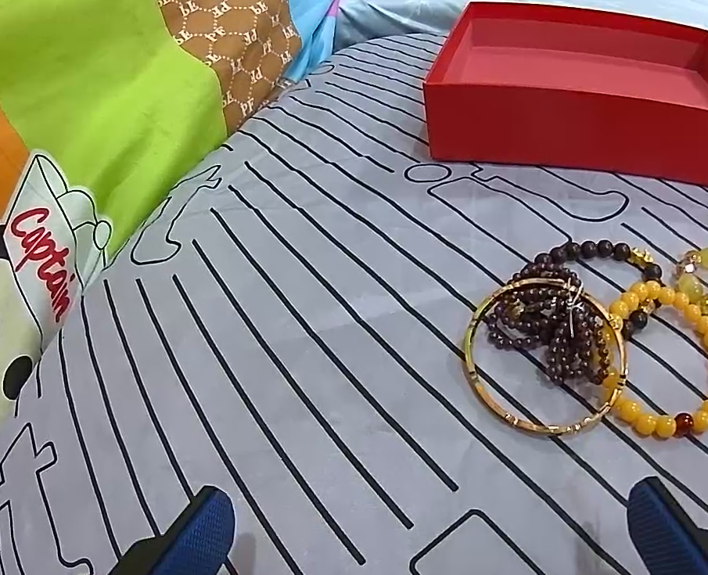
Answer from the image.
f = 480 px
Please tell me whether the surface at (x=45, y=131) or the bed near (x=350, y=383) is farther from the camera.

The surface at (x=45, y=131)

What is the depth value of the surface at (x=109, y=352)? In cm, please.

21.1 centimetres

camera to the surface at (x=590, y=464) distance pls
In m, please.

0.133 metres

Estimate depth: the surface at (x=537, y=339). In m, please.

0.170 metres

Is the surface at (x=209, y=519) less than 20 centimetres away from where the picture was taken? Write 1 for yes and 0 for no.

1

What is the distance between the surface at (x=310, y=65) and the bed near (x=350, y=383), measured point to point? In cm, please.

42.0 centimetres

